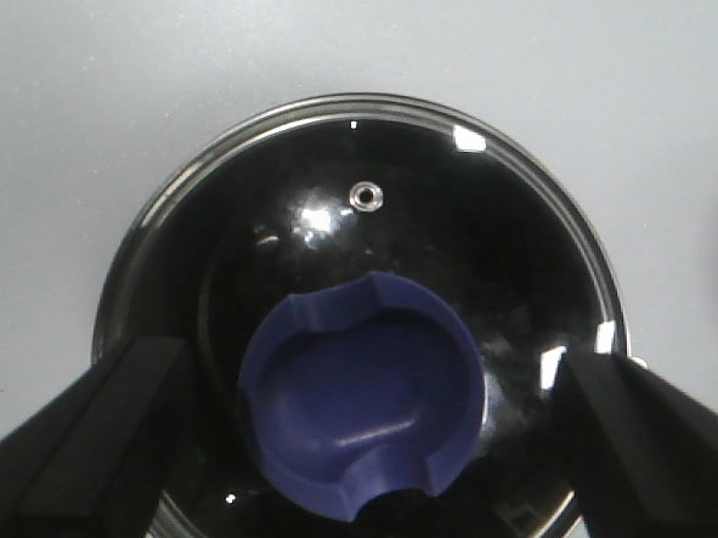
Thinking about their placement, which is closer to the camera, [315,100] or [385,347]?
[385,347]

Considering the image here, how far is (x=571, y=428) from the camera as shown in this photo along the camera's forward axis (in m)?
0.100

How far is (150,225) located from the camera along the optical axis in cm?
19.1

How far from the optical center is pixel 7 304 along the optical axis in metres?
0.285

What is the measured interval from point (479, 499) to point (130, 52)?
24.2cm

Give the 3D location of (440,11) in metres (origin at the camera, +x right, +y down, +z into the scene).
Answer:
(0.039, -0.122, 0.280)

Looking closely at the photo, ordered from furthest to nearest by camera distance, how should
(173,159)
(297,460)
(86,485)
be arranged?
(173,159)
(297,460)
(86,485)

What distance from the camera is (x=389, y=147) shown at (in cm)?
20.0

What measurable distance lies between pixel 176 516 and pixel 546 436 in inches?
4.81

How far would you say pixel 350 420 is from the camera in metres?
0.148

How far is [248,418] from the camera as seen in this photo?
0.145m

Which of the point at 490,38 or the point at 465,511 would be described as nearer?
the point at 465,511

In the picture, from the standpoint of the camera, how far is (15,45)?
0.280 metres

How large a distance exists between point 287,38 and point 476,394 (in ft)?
0.662

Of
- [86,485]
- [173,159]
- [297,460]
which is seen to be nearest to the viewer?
[86,485]

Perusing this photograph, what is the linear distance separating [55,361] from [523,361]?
21.5 centimetres

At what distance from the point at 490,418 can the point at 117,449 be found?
0.459ft

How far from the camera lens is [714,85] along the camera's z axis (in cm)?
28.2

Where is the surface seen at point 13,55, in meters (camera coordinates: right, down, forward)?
(-0.160, -0.100, 0.280)

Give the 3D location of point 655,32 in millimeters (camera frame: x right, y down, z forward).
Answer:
(142, -113, 280)

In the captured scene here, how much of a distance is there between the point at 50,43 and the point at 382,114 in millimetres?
184

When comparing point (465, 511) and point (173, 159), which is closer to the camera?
point (465, 511)

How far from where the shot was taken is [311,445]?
14.7 centimetres
